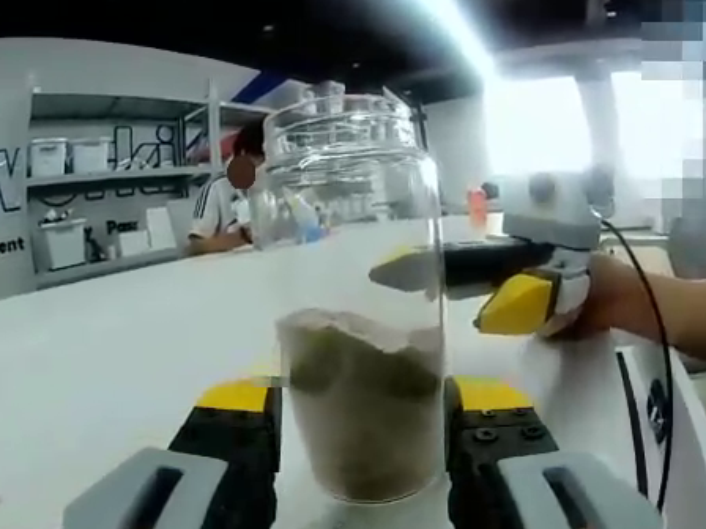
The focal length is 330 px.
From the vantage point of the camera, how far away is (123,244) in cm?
179.4

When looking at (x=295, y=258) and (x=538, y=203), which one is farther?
(x=538, y=203)

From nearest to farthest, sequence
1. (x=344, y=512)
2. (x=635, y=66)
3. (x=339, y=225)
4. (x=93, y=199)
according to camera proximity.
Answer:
(x=339, y=225), (x=344, y=512), (x=93, y=199), (x=635, y=66)

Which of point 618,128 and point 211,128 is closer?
point 211,128

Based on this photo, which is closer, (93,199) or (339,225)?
(339,225)

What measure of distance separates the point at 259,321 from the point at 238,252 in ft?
2.623

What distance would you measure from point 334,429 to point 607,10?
4053mm

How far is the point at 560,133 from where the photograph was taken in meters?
3.936

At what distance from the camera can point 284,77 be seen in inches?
141.56

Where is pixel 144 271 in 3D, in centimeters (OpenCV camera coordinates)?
(-66.0, 4.0, 90.7)

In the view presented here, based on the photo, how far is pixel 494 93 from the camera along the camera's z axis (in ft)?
14.451

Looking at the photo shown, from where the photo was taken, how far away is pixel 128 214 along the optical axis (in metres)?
2.235

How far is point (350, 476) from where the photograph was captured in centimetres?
11.1

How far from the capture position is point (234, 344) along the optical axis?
336 millimetres

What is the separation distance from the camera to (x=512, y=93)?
13.878 ft

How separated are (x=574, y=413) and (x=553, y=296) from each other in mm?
74

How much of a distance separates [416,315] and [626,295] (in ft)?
0.728

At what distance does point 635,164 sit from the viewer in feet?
11.057

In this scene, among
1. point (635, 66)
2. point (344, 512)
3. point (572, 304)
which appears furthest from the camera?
point (635, 66)

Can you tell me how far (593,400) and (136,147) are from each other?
3034 millimetres

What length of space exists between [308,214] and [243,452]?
68 millimetres

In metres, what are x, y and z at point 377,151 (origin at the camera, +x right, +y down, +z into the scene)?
(0.007, -0.032, 0.092)

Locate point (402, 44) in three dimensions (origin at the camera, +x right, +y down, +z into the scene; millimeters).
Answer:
(553, -2559, 3259)
